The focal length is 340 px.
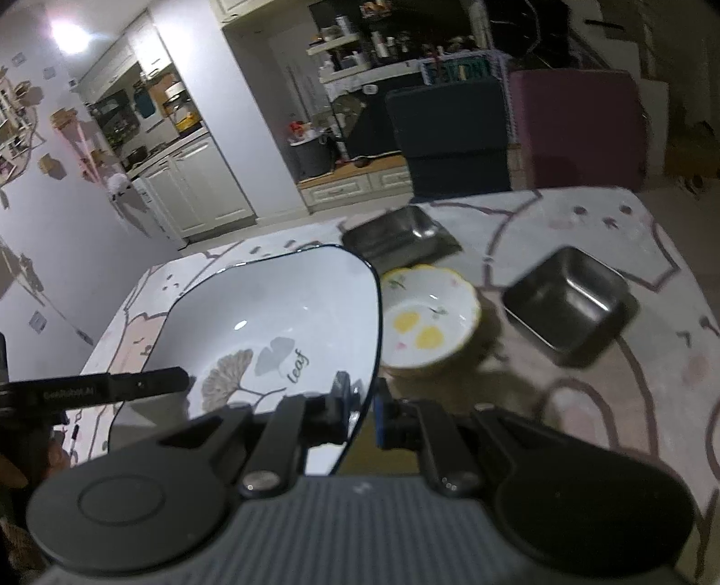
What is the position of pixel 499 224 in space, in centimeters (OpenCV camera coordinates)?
(21.5, -10.7, 48.7)

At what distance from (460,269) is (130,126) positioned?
139.36 inches

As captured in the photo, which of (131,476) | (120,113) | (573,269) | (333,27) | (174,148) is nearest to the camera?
(131,476)

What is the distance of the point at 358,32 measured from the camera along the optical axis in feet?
5.148

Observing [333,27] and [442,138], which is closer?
[442,138]

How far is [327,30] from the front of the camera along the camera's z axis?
62.59 inches

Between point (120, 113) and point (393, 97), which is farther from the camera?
point (120, 113)

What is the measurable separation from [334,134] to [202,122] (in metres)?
0.969

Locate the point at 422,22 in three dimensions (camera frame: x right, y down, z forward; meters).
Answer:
(0.376, -1.660, 1.552)

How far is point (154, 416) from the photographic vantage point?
0.571ft

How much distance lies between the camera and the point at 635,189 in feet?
5.069

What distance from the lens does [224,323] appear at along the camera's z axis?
0.216 meters

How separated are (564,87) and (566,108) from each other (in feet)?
0.389

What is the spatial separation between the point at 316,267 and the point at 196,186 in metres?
2.703

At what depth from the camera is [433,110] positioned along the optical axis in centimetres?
96.9

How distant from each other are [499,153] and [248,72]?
1.669 metres

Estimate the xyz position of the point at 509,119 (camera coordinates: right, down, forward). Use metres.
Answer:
(0.874, -1.028, 1.667)

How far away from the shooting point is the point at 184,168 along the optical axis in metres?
2.288

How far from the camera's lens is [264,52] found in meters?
1.884

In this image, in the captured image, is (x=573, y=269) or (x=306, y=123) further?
(x=306, y=123)

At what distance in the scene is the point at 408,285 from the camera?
42.5 centimetres

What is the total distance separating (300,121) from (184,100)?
973 millimetres

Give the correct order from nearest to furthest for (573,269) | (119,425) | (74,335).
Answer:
(119,425), (573,269), (74,335)
